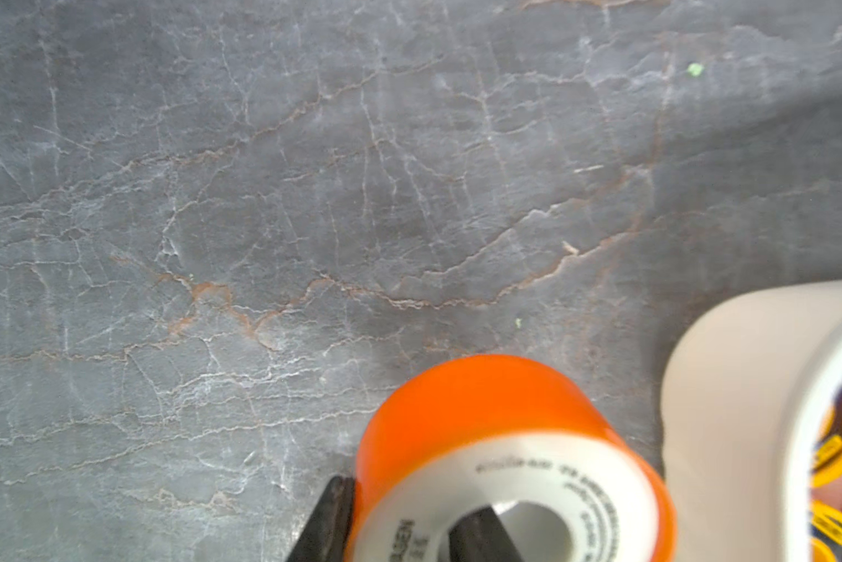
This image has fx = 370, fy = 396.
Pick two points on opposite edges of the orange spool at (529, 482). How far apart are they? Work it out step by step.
Physical span ≈ 6.4 cm
Opposite edges: (355, 482), (661, 482)
Span in the image = 661 - 355 = 306 px
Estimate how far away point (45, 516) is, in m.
0.16
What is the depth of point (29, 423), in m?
0.16
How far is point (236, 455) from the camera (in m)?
0.15
